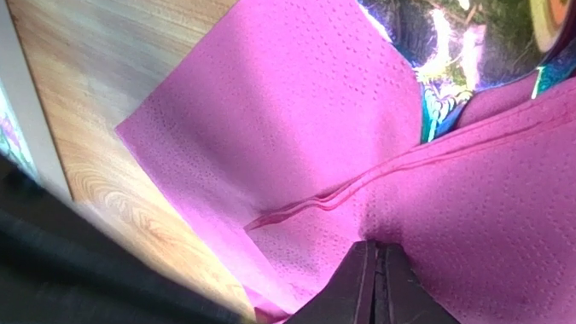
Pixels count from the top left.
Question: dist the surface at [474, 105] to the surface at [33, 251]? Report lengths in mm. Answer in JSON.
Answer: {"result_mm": 112}

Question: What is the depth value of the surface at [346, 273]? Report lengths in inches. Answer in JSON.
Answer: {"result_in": 4.6}

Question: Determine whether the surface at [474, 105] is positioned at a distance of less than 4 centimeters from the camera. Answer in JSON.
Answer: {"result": false}

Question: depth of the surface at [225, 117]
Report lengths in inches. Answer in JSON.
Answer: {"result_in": 6.6}

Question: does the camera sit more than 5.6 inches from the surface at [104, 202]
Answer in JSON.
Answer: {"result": true}

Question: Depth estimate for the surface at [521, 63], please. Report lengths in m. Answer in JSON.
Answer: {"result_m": 0.084}

